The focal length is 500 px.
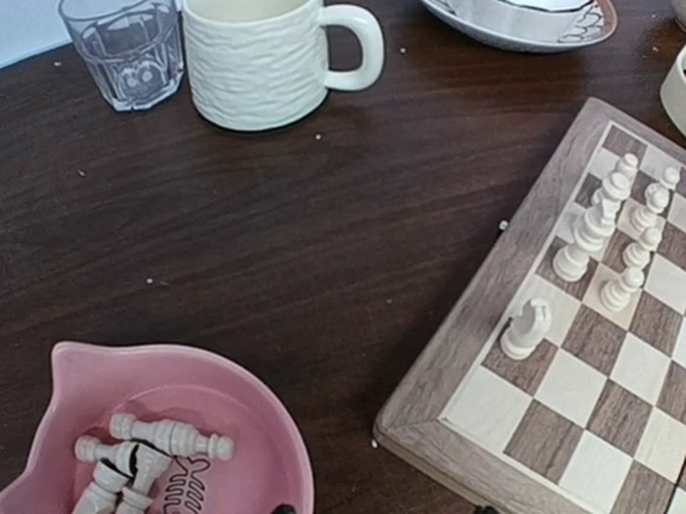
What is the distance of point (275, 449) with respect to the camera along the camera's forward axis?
200 mm

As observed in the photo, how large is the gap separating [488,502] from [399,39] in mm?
356

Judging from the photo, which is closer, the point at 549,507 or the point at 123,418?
the point at 549,507

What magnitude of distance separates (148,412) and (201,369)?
0.133 ft

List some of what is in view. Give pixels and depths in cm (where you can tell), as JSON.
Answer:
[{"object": "cream mug", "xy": [266, 43], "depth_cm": 27.3}, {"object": "pink bowl", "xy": [257, 442], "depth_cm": 21.0}, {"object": "glass", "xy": [121, 34]}]

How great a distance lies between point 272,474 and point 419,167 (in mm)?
206

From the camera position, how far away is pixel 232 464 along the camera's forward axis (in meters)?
0.21

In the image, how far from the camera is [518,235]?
0.850 ft

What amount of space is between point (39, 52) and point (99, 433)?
38.7 cm

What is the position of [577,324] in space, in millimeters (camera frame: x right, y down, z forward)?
(118, 34, 231)

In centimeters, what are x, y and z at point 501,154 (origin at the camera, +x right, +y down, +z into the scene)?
(10.8, -7.1, 32.4)

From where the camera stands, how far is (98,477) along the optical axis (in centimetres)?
19.0

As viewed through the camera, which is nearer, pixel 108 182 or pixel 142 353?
pixel 142 353

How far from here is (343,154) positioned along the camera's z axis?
0.32 m

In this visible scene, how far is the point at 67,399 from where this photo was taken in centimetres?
19.3

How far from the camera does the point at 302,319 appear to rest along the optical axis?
0.26 m

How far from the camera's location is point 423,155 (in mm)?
321
